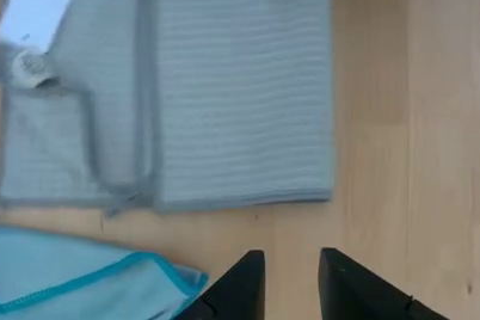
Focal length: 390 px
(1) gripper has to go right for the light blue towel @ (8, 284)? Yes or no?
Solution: No.
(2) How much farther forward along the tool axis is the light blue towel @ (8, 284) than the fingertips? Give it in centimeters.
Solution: 10 centimeters.
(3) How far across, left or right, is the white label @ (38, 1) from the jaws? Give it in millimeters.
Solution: Left 153 millimeters.
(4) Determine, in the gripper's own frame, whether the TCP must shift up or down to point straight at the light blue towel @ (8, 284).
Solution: Down.
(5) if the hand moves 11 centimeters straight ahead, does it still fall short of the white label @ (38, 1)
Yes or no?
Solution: Yes.
